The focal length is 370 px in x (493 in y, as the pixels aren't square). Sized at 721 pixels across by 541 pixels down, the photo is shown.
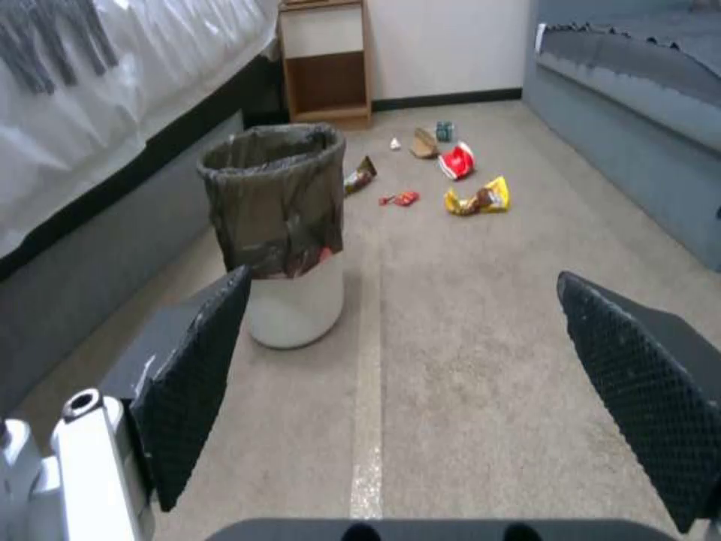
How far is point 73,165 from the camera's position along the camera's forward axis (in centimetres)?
60.4

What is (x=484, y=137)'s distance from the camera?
151.7 cm

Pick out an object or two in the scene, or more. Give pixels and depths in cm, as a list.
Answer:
- bin [278,226]: 55.4 cm

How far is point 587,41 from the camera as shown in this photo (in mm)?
1162

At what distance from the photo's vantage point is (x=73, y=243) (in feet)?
2.272

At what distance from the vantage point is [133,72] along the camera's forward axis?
0.727 m

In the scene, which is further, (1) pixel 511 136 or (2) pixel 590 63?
(1) pixel 511 136

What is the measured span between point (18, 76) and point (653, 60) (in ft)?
4.055

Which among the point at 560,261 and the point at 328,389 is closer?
the point at 328,389

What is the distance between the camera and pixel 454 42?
1.878m

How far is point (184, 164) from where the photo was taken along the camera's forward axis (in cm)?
100.0

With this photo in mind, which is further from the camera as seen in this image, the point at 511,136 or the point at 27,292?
the point at 511,136

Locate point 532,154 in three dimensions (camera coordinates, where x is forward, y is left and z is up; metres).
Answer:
(1.315, -0.624, 0.322)

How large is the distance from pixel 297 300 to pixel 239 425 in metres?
0.171

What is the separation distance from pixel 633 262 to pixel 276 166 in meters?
0.736

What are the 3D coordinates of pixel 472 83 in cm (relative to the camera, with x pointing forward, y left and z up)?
(195.3, -60.2, 76.1)

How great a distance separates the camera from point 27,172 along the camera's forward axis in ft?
1.707

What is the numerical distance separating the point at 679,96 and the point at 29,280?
1.289 metres
